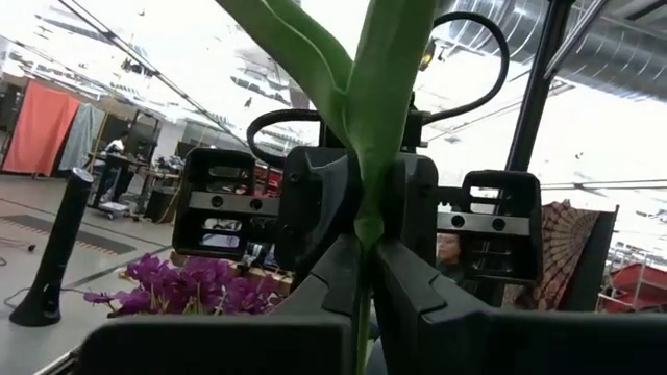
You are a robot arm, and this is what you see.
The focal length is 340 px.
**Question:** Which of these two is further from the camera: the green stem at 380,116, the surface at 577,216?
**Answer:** The surface at 577,216 is deeper.

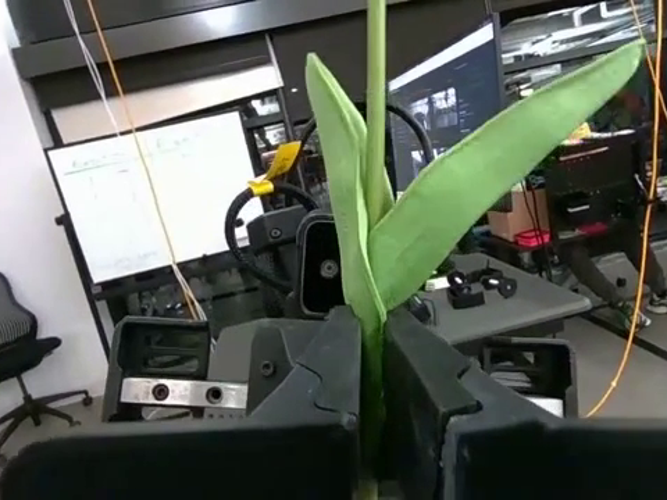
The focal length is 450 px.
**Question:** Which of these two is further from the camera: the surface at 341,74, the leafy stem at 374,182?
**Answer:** The surface at 341,74 is deeper.

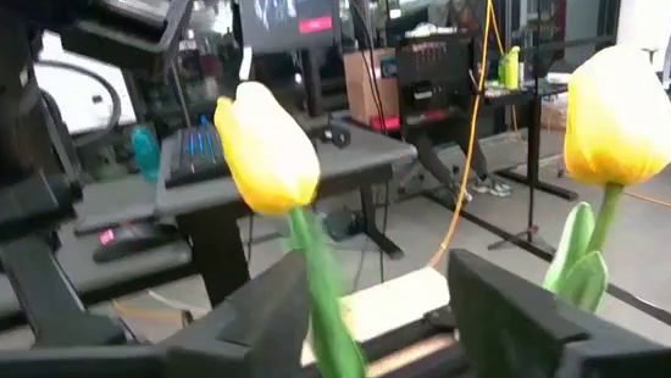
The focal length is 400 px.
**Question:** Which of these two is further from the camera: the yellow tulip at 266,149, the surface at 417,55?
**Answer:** The surface at 417,55 is deeper.

